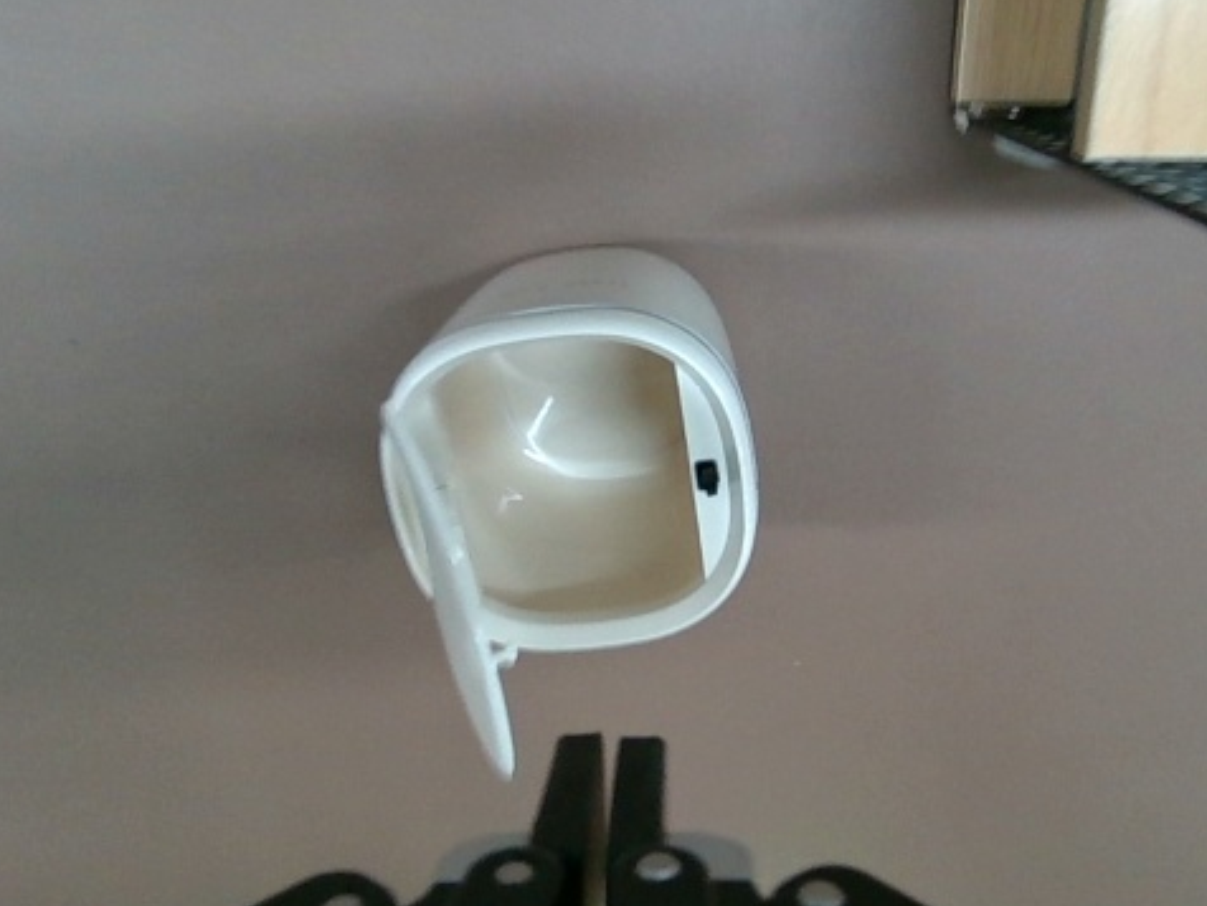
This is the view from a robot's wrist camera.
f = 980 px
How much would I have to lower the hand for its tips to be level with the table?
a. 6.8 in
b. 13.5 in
b. 13.5 in
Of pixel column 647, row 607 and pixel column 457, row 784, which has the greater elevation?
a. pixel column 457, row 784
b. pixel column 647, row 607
b. pixel column 647, row 607
